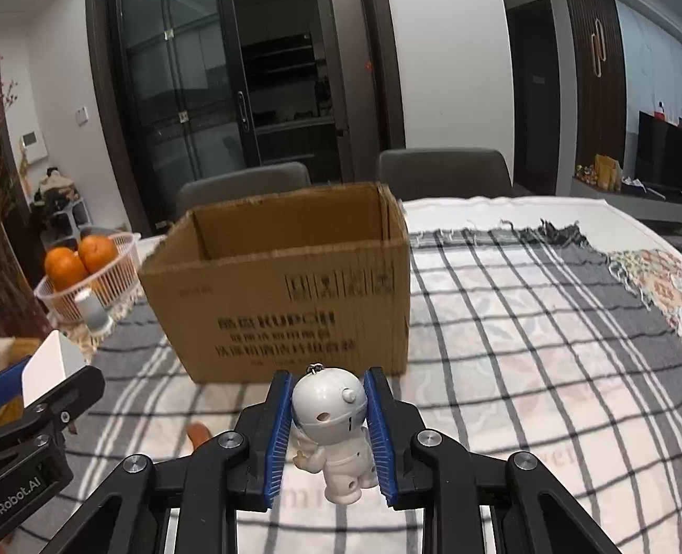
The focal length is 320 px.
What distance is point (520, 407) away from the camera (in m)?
0.251

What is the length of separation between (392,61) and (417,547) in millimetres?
1583

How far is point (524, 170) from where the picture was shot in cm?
301.1

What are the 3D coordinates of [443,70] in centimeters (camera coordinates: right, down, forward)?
(48.2, -96.6, 122.8)

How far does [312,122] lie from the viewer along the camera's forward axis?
3.105 metres

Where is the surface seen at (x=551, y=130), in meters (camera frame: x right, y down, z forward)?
(1.997, -1.409, 2.351)

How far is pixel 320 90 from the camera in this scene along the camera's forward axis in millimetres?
3138

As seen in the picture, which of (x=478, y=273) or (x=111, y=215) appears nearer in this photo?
(x=478, y=273)

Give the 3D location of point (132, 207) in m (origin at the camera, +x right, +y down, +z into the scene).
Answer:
(-1.204, -0.426, 1.567)

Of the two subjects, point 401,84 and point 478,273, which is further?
point 401,84

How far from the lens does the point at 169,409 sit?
28.9cm

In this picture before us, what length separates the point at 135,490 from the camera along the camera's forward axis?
0.048 m

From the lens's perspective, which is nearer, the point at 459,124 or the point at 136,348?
the point at 136,348

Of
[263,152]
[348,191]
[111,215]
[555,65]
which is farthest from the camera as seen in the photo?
[263,152]

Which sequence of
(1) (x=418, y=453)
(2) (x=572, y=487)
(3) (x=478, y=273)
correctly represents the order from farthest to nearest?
(3) (x=478, y=273), (2) (x=572, y=487), (1) (x=418, y=453)

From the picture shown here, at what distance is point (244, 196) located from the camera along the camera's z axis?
2.489 ft

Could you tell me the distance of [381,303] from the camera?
25.4 centimetres

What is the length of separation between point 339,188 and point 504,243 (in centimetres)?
33.9

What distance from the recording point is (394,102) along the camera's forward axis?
1322mm

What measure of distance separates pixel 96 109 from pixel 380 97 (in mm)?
1545

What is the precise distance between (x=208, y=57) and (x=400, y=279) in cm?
165.7

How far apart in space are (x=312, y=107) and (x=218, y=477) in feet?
12.432

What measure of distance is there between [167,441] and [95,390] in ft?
0.586
